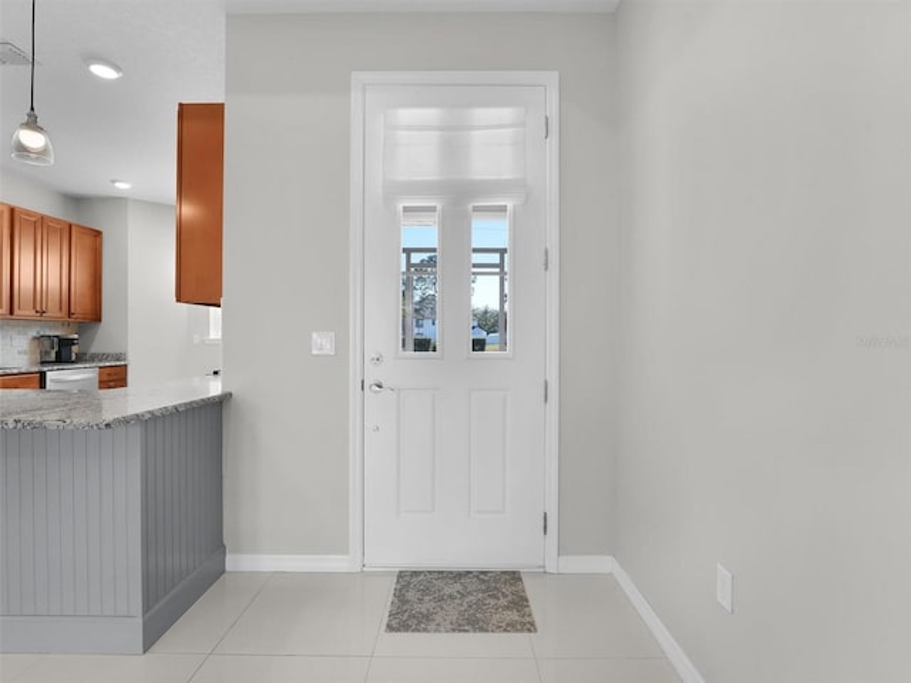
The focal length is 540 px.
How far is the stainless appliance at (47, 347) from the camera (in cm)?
552.7
